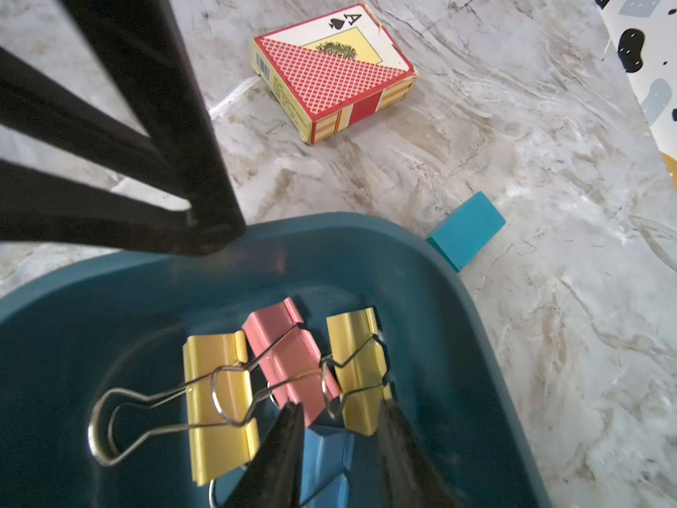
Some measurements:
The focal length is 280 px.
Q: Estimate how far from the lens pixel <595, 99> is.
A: roughly 27.5 cm
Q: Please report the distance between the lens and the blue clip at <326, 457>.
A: roughly 12.2 cm
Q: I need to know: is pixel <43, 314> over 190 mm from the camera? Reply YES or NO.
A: NO
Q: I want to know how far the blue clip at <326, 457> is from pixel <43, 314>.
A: roughly 10.9 cm
